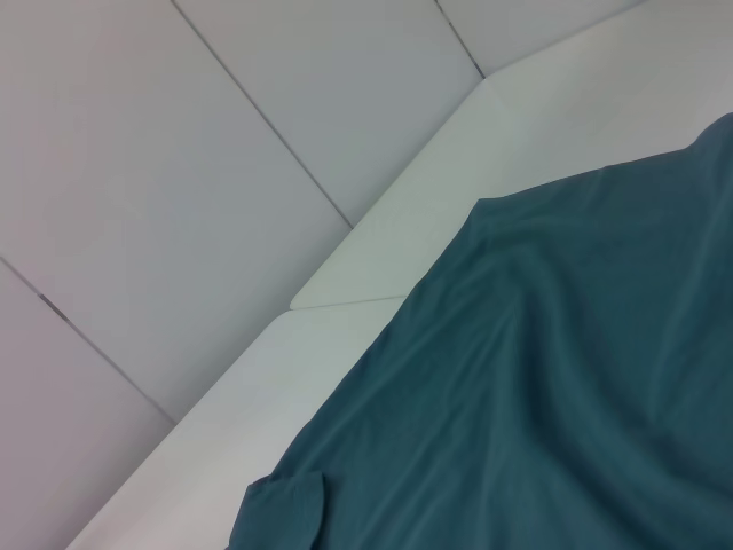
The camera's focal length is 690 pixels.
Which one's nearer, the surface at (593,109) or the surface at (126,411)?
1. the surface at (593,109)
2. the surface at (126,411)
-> 1
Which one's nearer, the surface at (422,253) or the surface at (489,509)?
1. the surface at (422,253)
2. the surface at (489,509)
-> 2
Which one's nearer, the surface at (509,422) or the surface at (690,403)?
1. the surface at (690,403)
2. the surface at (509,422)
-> 1
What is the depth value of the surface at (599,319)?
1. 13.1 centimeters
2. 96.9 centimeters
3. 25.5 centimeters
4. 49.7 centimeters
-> 4
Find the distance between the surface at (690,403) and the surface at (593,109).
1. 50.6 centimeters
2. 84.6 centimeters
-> 1
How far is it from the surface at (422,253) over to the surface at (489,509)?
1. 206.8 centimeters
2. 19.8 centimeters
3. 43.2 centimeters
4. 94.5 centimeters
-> 3
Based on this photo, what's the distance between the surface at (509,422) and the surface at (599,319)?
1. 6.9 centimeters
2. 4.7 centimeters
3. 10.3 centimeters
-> 3
